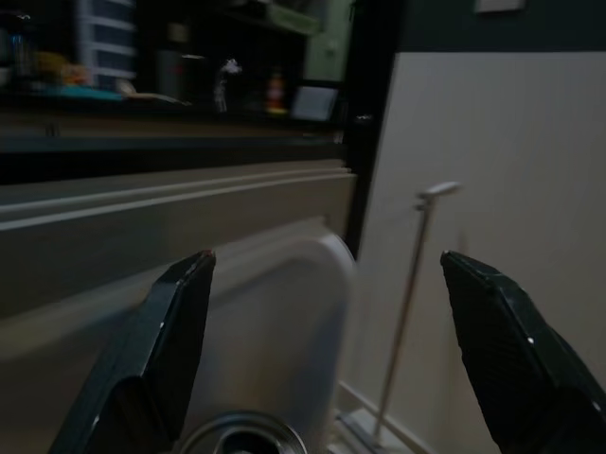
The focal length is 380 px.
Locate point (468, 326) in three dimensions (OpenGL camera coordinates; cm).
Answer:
(3.9, -2.3, -8.9)

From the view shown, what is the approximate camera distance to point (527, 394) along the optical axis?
68mm

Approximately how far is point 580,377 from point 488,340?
0.019 m

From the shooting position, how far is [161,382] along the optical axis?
0.228 feet

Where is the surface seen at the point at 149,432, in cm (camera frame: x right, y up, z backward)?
(-2.9, -3.9, -7.2)

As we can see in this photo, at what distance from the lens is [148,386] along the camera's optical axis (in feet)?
0.214

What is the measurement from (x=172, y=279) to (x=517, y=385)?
2.91 inches

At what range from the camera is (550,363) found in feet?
0.218

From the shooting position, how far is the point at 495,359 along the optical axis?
0.078 metres

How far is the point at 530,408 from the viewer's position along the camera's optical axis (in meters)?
0.068

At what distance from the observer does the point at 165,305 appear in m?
0.077

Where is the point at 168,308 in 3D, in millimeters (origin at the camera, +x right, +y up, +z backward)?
(-27, -16, -76)

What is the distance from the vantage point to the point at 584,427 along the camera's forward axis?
64mm

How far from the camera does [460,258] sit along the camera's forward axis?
99 millimetres

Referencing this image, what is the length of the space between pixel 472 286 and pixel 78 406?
0.273 ft
